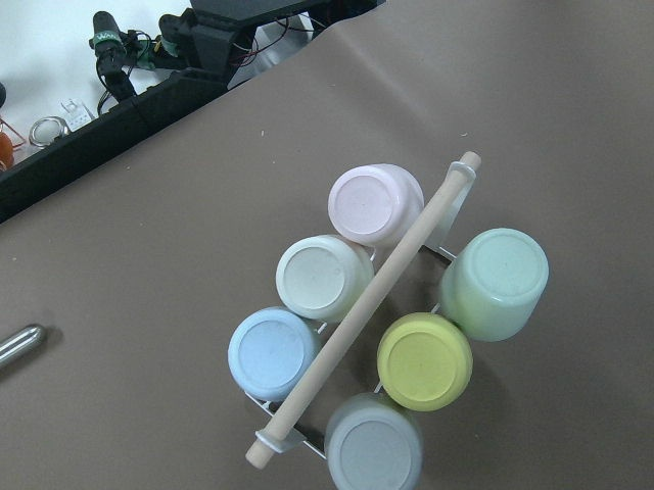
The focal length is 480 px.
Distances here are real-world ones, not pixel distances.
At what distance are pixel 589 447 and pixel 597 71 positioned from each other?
0.419 metres

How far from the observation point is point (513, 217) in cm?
50.5

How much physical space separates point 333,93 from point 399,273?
33.2 cm

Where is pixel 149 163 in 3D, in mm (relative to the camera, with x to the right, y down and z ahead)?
(-208, -99, 557)

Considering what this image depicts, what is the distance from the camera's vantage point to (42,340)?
492 mm

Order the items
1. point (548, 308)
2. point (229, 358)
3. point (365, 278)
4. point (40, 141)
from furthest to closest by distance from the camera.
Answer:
point (40, 141) → point (548, 308) → point (365, 278) → point (229, 358)

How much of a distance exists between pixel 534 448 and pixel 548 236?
0.688ft

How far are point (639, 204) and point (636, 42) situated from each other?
0.720ft

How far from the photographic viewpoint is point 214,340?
481 mm

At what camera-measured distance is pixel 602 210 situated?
501mm

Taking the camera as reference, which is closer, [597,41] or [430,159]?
[430,159]

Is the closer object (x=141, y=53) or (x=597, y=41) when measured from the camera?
(x=597, y=41)

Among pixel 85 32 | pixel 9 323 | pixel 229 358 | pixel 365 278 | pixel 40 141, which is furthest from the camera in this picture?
pixel 85 32

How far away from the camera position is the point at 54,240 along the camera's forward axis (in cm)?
53.2

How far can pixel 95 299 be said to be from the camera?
50.5cm

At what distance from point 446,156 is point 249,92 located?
0.249m

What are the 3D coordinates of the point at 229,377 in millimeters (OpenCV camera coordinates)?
(-97, 127, 468)

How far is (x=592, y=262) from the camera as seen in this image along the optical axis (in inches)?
19.04

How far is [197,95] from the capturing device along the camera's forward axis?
0.570m

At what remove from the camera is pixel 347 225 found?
1.161ft

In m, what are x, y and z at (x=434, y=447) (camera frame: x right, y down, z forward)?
(0.098, 0.183, 0.435)

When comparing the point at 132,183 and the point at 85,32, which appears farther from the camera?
the point at 85,32

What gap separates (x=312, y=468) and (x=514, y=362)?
0.704 feet
